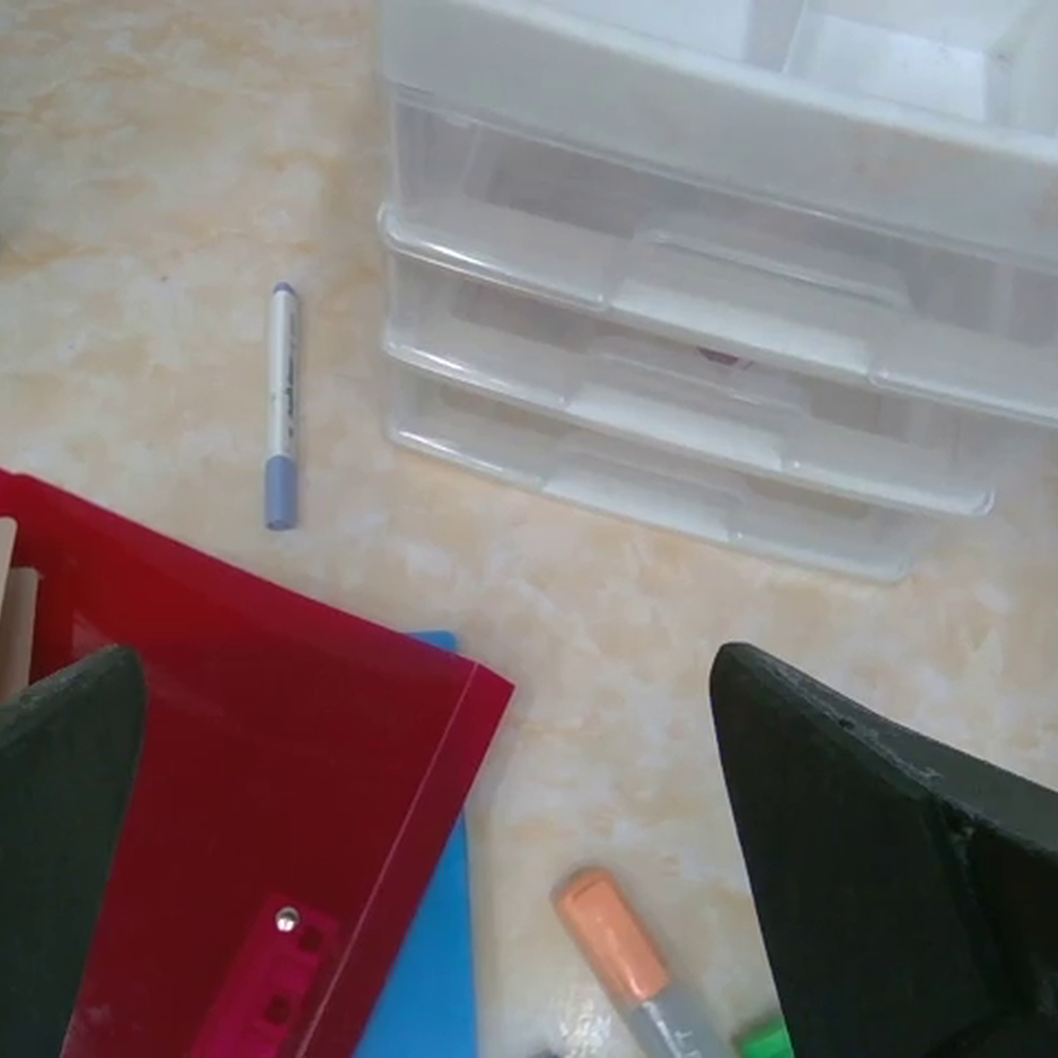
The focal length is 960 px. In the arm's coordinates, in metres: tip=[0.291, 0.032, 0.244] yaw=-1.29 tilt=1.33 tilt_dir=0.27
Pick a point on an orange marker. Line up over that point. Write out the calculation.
Orange marker: pixel (629, 948)
Spot straight below the gripper: (405, 858)
Offset right in the picture ≈ 0.079 m
Offset up in the picture ≈ -0.030 m
Picture right, in the arm's axes = (cos(yaw), sin(yaw)) = (cos(-1.29), sin(-1.29)) = (0.277, -0.961)
Picture up, in the arm's axes = (-sin(yaw), cos(yaw)) = (0.961, 0.277)
Move = offset right × picture right + offset up × picture up = 0.079 × (0.277, -0.961) + (-0.030) × (0.961, 0.277) = (-0.007, -0.084) m
Goal = tip + move = (0.291, 0.032) + (-0.007, -0.084) = (0.284, -0.052) m
Distance to move = √((-0.007)² + (-0.084)²) = 0.084 m
Already lined up (within 0.02 m)? 0.084 ≥ 0.02, so no
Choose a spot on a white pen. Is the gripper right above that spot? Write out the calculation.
White pen: pixel (278, 468)
Spot straight below the gripper: (405, 858)
Offset right in the picture ≈ -0.057 m
Offset up in the picture ≈ 0.159 m
Picture right, in the arm's axes = (cos(yaw), sin(yaw)) = (cos(-1.29), sin(-1.29)) = (0.277, -0.961)
Picture up, in the arm's axes = (-sin(yaw), cos(yaw)) = (0.961, 0.277)
Move = offset right × picture right + offset up × picture up = -0.057 × (0.277, -0.961) + 0.159 × (0.961, 0.277) = (0.137, 0.099) m
Goal = tip + move = (0.291, 0.032) + (0.137, 0.099) = (0.428, 0.131) m
Distance to move = √(0.137² + 0.099²) = 0.169 m
Lined up (within 0.02 m)? 0.169 ≥ 0.02, so no
